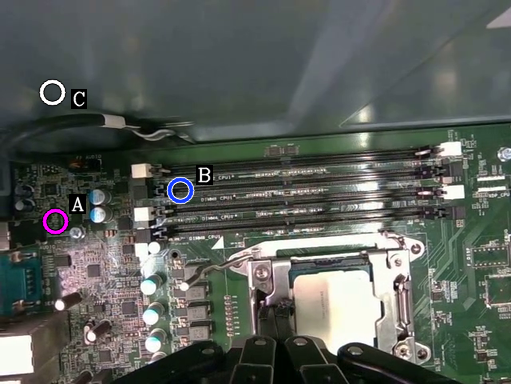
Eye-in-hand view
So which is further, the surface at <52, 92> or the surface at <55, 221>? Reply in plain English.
The farther one is the surface at <55, 221>.

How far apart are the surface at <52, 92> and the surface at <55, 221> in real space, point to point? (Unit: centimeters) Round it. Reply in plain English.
That's roughly 10 cm.

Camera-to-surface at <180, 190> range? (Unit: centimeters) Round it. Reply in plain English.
Roughly 16 cm from the viewpoint.

